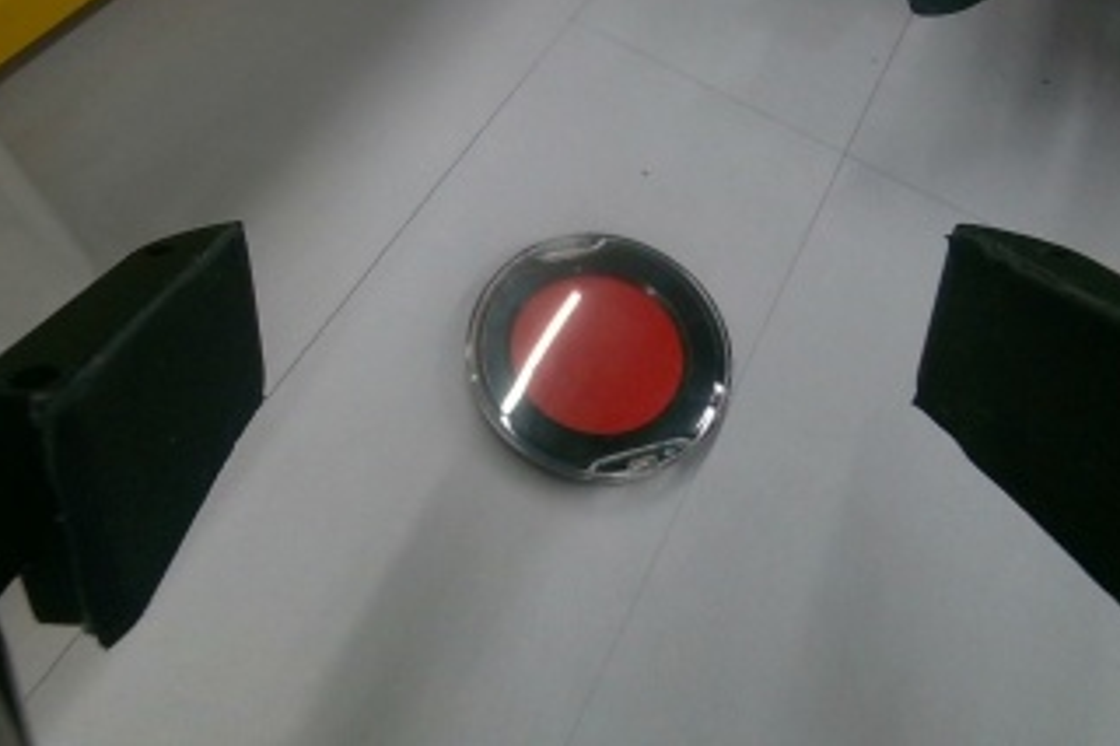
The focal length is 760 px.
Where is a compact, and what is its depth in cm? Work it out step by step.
Position in the image: (596, 344)
Edge pixels: (467, 358), (729, 358)
Size in the image = 729 - 467 = 262 px
Real size: about 6.2 cm
Depth = focal length * real size / size in the image = 760 * 6.2 / 262 = 18.0 cm
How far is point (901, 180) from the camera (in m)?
0.223
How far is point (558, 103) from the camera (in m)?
0.221
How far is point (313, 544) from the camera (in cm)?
15.8
